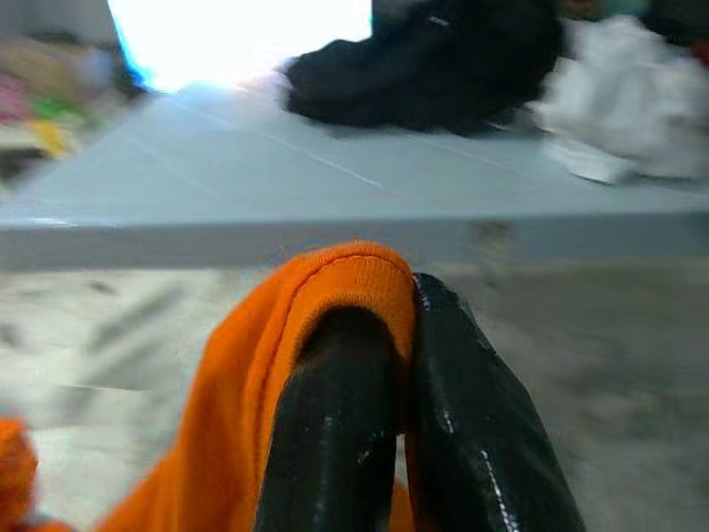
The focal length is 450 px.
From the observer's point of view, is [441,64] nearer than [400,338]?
No

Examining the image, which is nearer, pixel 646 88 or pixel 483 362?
pixel 483 362

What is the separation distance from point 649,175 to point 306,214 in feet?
1.01

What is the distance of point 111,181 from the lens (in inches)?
15.27

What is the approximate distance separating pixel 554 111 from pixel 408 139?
0.14m

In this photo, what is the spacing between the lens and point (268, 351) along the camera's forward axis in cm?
8.5

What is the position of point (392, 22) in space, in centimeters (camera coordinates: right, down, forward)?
(3.5, -25.9, 47.0)

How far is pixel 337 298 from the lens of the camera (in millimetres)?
69

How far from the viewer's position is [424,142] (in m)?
0.44

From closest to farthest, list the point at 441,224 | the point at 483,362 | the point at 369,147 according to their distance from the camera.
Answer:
the point at 483,362
the point at 441,224
the point at 369,147

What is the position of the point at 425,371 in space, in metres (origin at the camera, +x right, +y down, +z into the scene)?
(0.009, 0.014, 0.063)

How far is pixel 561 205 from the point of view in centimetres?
34.3

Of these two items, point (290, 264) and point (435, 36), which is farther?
point (435, 36)

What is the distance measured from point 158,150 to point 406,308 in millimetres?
442

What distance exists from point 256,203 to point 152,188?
9.7 cm

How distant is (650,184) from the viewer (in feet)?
1.27

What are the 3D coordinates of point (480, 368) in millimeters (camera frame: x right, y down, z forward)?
(17, 14, 62)

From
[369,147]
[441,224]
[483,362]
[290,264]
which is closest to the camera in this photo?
[483,362]

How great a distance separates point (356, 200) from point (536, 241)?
0.14 meters

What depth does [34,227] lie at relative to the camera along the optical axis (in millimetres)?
333

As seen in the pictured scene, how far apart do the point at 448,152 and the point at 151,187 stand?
0.26 m

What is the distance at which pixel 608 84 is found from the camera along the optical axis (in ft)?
1.24

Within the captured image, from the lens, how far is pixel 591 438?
3.287 ft
